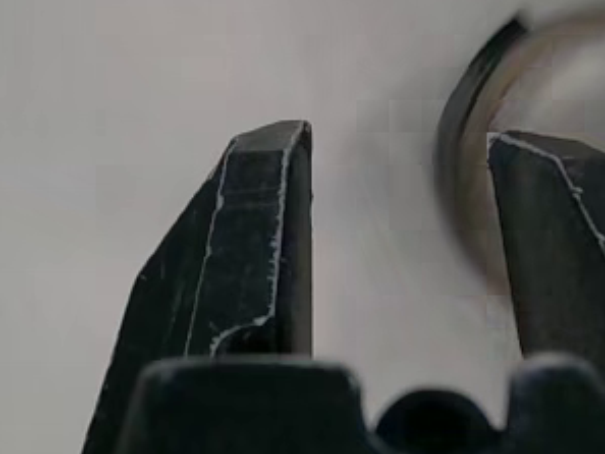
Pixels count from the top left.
Along the viewing axis, point column 394, row 110 lies beyond point column 194, row 265 by 0.054 m.
From the viewpoint of this photo, point column 267, row 180 is 0.079 m away.
Measured point to point, point column 194, row 265 and point column 267, row 180 are 0.013 m apart.
In this photo, of point column 593, row 251 and point column 357, row 31, the one closer to the camera is point column 593, row 251.
The vector from point column 394, row 110 to point column 377, row 37 has a length of 0.012 m.
Between point column 357, row 31 and point column 593, row 251, the distance is 0.064 m.
Judging by eye, point column 377, row 37 is 0.124 m from the camera.
